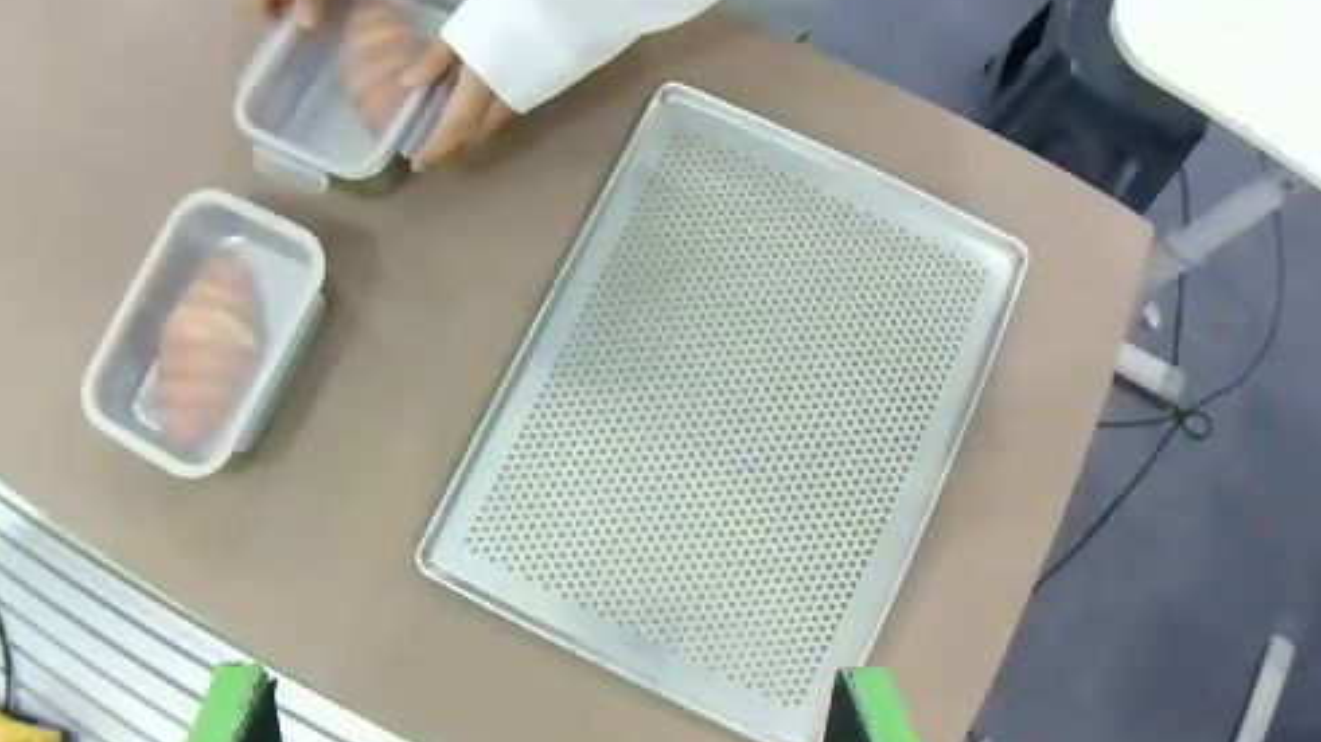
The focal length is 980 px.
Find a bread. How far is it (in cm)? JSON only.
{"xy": [383, 44], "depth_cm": 71.8}
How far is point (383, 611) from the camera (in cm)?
66.8
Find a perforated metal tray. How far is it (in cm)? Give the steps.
Pixel: (695, 487)
Edge pixels: (539, 317), (929, 511)
Span in pixels = sqrt((929 - 539)^2 + (511 - 317)^2) = 436 px
Real span ≈ 30.8 cm
Depth = focal length * real span / span in pixels = 980 * 30.8 / 436 = 69.2 cm
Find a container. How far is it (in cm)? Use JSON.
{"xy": [216, 224], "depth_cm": 69.1}
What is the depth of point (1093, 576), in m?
1.458
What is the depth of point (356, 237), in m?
0.717
